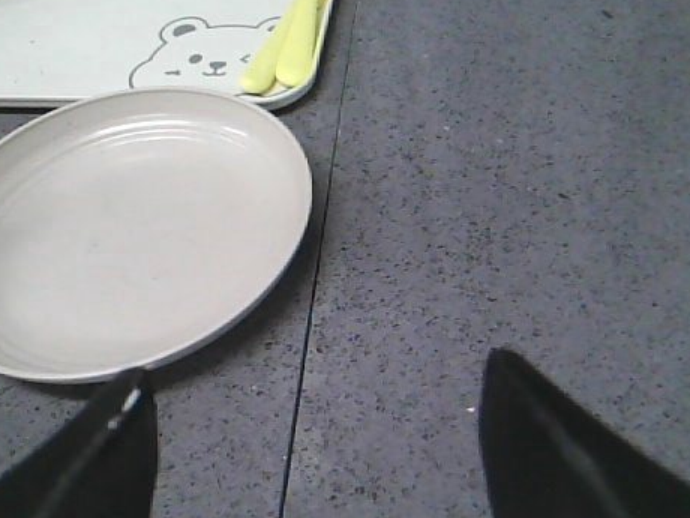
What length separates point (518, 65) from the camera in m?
0.465

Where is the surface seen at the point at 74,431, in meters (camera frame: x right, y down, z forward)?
(-0.033, 0.021, 0.091)

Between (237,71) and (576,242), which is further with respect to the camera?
(237,71)

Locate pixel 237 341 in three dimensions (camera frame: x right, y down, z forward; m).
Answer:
(-0.050, 0.038, 0.345)

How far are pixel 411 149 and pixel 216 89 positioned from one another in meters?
0.138

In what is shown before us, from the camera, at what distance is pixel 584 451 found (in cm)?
8.6

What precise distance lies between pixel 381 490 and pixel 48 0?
46.0cm

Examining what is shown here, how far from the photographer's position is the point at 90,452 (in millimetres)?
87

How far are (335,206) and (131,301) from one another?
11.7 cm

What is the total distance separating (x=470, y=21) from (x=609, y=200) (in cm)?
18.2

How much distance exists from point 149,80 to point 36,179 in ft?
0.348

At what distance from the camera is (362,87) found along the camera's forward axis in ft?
1.515

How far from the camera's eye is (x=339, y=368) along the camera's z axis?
33.1 cm

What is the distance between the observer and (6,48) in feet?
1.697

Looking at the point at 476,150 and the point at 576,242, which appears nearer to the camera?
the point at 576,242

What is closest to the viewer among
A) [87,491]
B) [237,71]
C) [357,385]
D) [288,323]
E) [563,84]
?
[87,491]

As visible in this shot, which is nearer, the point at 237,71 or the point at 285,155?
the point at 285,155

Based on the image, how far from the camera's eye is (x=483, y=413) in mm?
116

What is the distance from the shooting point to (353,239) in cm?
38.1

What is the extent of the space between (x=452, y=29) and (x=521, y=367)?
1.393 feet

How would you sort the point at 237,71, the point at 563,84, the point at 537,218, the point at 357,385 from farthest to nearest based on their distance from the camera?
the point at 237,71 > the point at 563,84 > the point at 537,218 > the point at 357,385

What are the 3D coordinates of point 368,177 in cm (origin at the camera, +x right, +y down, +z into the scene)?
(1.3, -4.5, 40.9)

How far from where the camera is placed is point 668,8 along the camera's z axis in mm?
491
